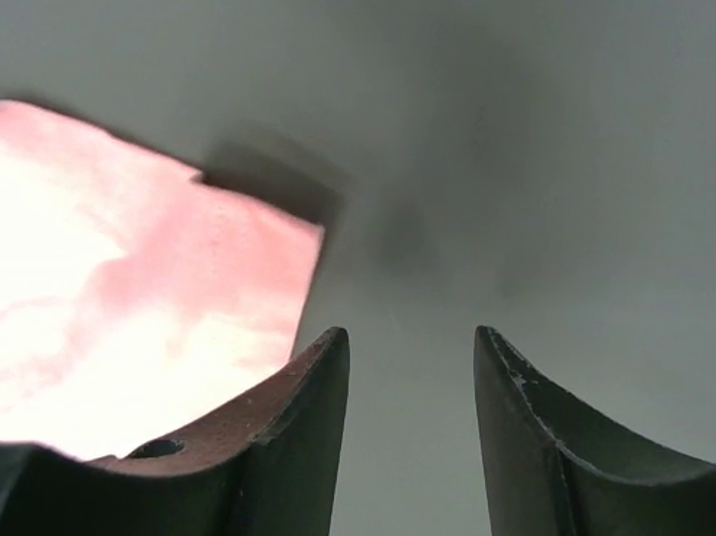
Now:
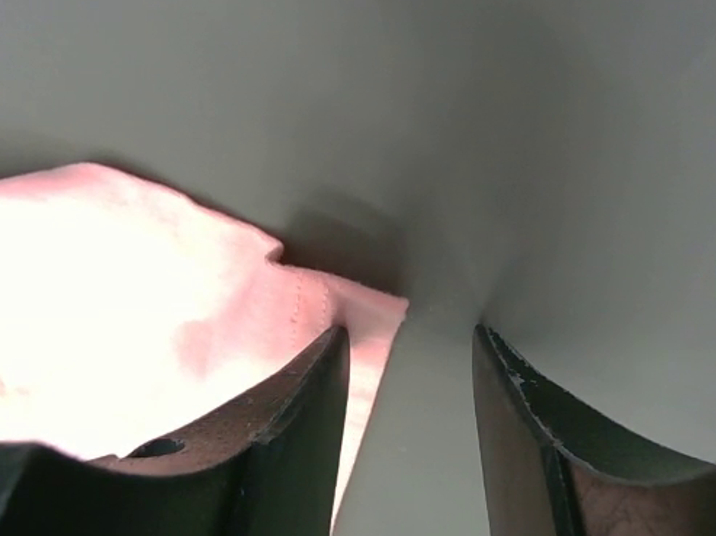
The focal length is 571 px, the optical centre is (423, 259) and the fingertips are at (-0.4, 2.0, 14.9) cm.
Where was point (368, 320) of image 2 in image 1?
[289, 246]
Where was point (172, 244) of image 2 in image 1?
[90, 182]
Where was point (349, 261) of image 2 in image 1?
[267, 187]
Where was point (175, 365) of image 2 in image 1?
[92, 308]
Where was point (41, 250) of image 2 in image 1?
out of view
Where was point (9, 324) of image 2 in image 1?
out of view
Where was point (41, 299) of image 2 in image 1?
out of view
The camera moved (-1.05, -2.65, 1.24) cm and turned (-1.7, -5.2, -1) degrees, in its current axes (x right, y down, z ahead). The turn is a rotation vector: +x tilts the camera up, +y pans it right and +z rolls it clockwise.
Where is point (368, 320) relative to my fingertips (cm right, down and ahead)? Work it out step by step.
Match in image 1: (289, 246)
Lens distortion: small
With the camera's turn undone = (289, 246) rotated by (1.7, 5.2, 1) degrees = (343, 228)
Shift in y = 228 - 320 = -92 px
Pixels from centre = 228 - 259 = -31 px
Depth = (focal length * move down - pixels from centre * move ahead) / shift = (571 * (-2.65) - (-31) * 1.24) / (-92) = (-1513.15 - (-38.44)) / (-92) = -1474.71 / (-92) = 16.0 cm
Right of the camera = (x - centre x) * depth / focal length = (368 - 423) * 16.0 / 571 = -1.5 cm
Down from the camera = (y - centre y) * depth / focal length = (320 - 259) * 16.0 / 571 = 1.7 cm
From the fingertips = (right, down, depth) - fingertips = (-1.5, 1.7, 16.0) - (-0.4, 2.0, 14.9) = (-1.1, -0.3, 1.1) cm
Between the fingers? maybe
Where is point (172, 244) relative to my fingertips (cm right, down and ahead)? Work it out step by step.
Match in image 1: (90, 182)
Lens distortion: small
With the camera's turn undone = (90, 182) rotated by (1.7, 5.2, 1) degrees = (156, 164)
Shift in y = 164 - 244 = -80 px
Pixels from centre = 164 - 259 = -95 px
Depth = (focal length * move down - pixels from centre * move ahead) / shift = (571 * (-2.65) - (-95) * 1.24) / (-80) = (-1513.15 - (-117.8)) / (-80) = -1395.35 / (-80) = 17.4 cm
Right of the camera = (x - centre x) * depth / focal length = (172 - 423) * 17.4 / 571 = -7.6 cm
Down from the camera = (y - centre y) * depth / focal length = (244 - 259) * 17.4 / 571 = -0.5 cm
From the fingertips = (right, down, depth) - fingertips = (-7.6, -0.5, 17.4) - (-0.4, 2.0, 14.9) = (-7.2, -2.5, 2.5) cm
Between the fingers? no
